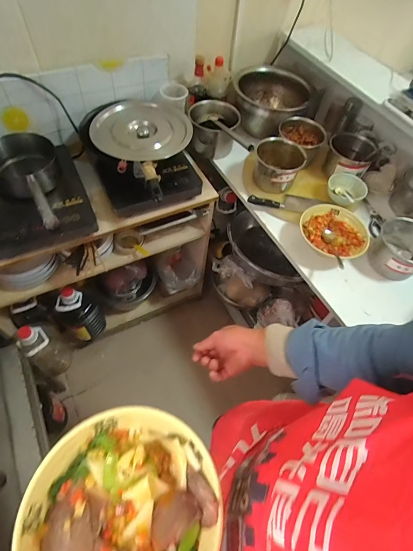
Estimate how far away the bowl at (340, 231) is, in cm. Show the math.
Endpoints: (300, 232), (368, 232)
True size ≈ 19.4 cm
Apparent size = 368 − 300 = 68 px
Focal length ≈ 320 px
Distance = focal length × true size / apparent size = 320 × 19.4 / 68 = 91.3 cm
